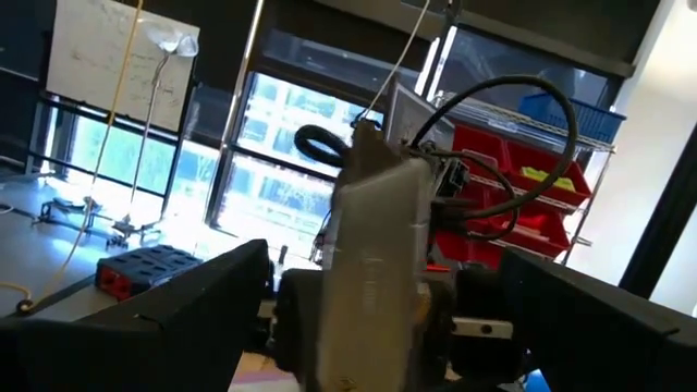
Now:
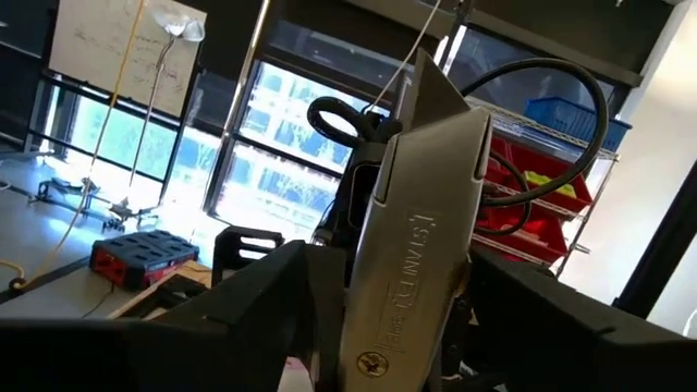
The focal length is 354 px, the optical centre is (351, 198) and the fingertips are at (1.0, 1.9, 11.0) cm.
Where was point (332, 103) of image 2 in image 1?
[316, 132]
